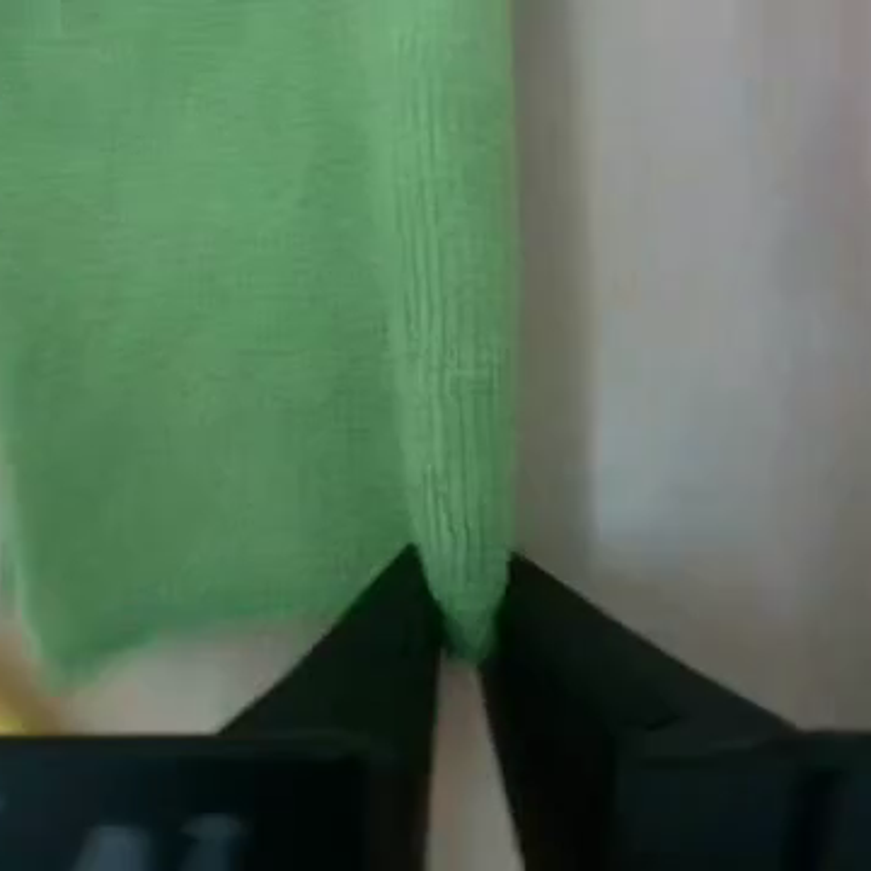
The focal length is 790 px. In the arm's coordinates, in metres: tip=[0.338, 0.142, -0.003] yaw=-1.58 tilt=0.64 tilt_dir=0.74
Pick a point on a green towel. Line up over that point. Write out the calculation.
Green towel: at (221, 158)
Going straight down, the gripper lands at: (457, 579)
Offset right in the picture ≈ -0.035 m
Offset up in the picture ≈ 0.067 m
Picture right, in the arm's axes = (cos(yaw), sin(yaw)) = (cos(-1.58), sin(-1.58)) = (-0.009, -1.000)
Picture up, in the arm's axes = (-sin(yaw), cos(yaw)) = (1.000, -0.009)
Move = offset right × picture right + offset up × picture up = -0.035 × (-0.009, -1.000) + 0.067 × (1.000, -0.009) = (0.067, 0.034) m
New position = tip + move = (0.338, 0.142) + (0.067, 0.034) = (0.405, 0.176) m
Distance to move = √(0.067² + 0.034²) = 0.075 m
Lined up before the move (within 0.02 m)? 0.075 ≥ 0.02, so no
